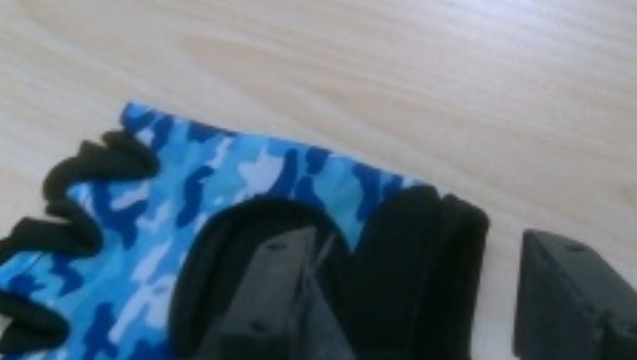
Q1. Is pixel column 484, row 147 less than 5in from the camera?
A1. No.

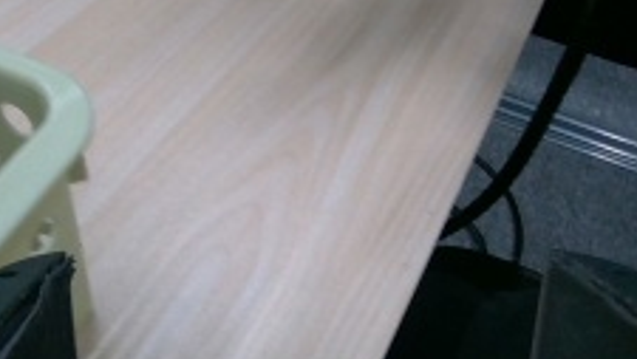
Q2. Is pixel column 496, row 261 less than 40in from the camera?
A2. Yes.

